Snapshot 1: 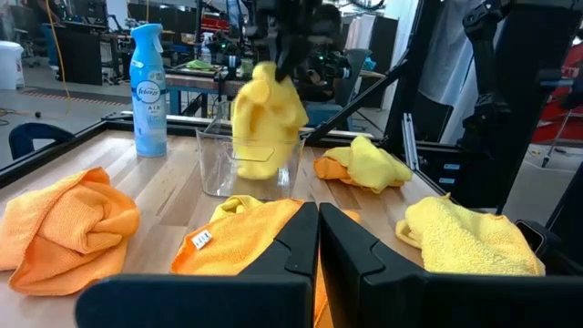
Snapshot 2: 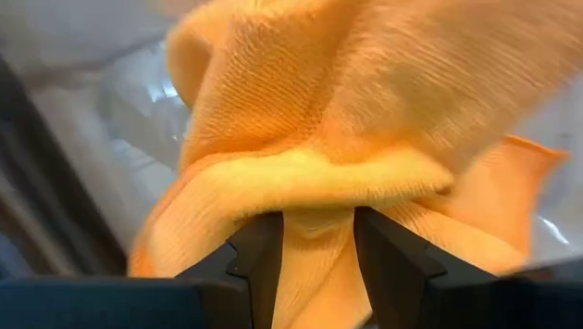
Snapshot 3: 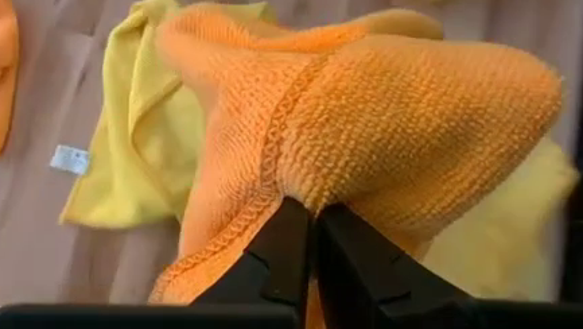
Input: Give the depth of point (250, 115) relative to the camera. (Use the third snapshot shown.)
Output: The depth is 115 mm.
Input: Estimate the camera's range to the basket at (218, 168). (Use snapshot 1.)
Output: 461 mm, roughly.
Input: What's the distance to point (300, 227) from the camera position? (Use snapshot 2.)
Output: Point (300, 227) sits about 109 mm away.
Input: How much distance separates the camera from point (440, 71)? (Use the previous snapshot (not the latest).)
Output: 89 mm from the camera.
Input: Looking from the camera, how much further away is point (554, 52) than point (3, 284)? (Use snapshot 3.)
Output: I'd say 55 mm.
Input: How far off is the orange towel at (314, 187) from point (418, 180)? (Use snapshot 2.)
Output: 36 mm
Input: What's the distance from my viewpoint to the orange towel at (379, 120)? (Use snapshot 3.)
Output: Estimated at 104 mm.
